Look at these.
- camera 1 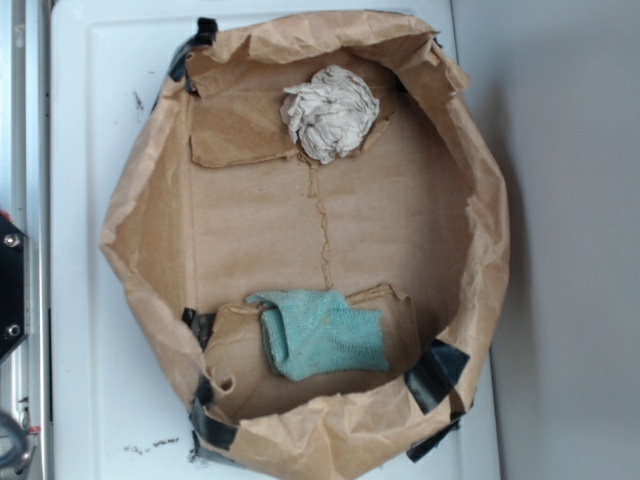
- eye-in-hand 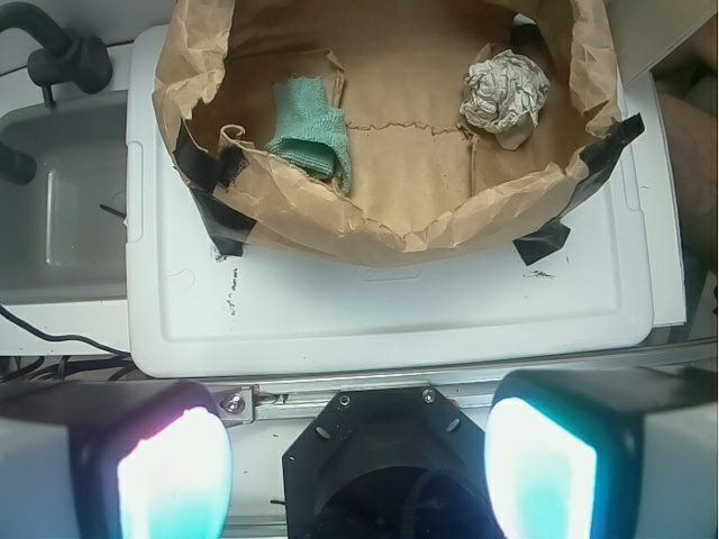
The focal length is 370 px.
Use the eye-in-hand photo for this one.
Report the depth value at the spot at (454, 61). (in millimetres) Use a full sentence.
The distance from the camera to the spot at (454, 61) comes out to 287 mm.
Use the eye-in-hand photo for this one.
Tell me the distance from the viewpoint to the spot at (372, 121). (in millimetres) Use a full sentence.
Relative to the camera, the spot at (372, 121) sits at a depth of 287 mm.
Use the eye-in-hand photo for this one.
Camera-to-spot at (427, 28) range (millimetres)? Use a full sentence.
The camera sees the spot at (427, 28) at a depth of 285 mm.
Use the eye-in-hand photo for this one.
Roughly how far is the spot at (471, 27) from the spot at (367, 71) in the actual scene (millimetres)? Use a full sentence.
distance from the spot at (471, 27) to the spot at (367, 71) is roughly 90 mm
